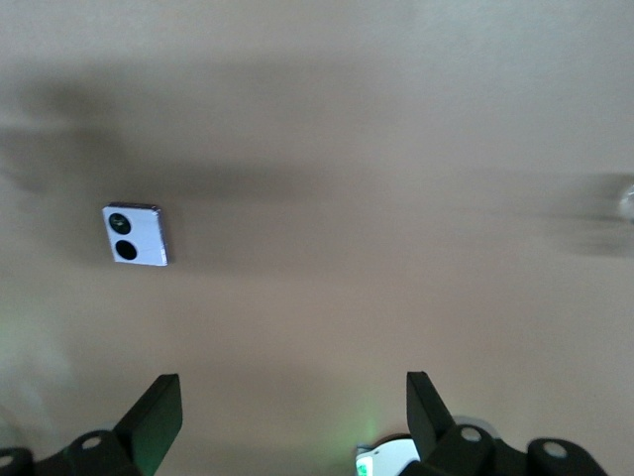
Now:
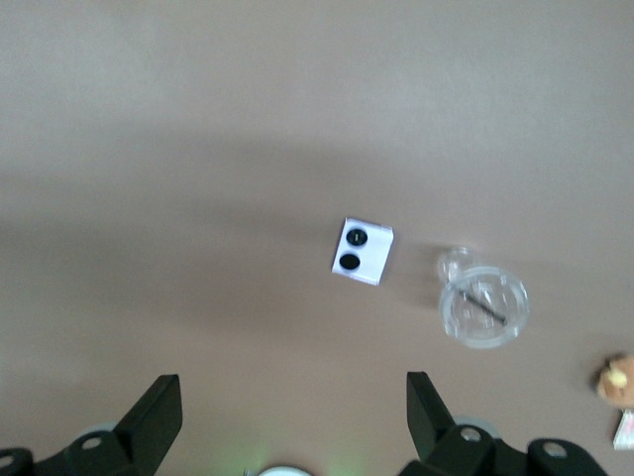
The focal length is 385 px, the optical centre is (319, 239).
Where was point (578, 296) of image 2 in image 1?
out of view
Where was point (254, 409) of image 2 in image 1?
[365, 381]
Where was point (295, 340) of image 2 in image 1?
[419, 306]
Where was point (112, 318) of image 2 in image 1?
[187, 299]
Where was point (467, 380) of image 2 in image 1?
out of view
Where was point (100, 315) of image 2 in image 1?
[172, 297]
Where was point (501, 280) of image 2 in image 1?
out of view
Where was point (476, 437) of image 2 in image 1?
on the gripper
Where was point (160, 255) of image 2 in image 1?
[242, 220]
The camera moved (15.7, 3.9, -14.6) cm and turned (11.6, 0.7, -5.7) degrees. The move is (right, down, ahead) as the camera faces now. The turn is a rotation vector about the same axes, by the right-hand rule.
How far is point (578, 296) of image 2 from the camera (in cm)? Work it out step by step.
Same point in image 1: out of view, so can't triangulate
Depth ≈ 55.4 cm
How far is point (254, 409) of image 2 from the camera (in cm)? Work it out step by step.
Same point in image 1: (365, 381)
Lens distortion: small
Without the rotation = (365, 381) rotated by (-11.6, -0.7, 5.7) degrees = (345, 482)
Disparity in x = 345 - 254 = 91 px
Pixels from centre = 345 - 319 = 26 px
Depth = (focal length * move right - pixels from centre * move ahead) / disparity = (385 * 15.7 - 26 * (-14.6)) / 91 = (6044.5 - (-379.6)) / 91 = 6424.1 / 91 = 70.6 cm
